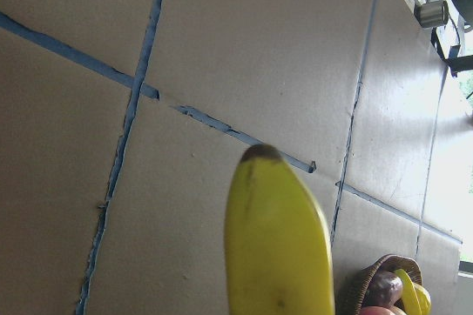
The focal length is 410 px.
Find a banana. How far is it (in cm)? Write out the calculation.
Position in the image: (279, 264)
Edges: (227, 270), (331, 264)
Apparent span = √((331 − 227)² + (270 − 264)²) = 104 px
Real span ≈ 3.0 cm
Depth = focal length × real span ÷ apparent span = 410 × 3.0 ÷ 104 = 11.8 cm
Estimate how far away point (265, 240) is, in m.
0.11
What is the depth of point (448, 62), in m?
1.15
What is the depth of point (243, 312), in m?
0.11
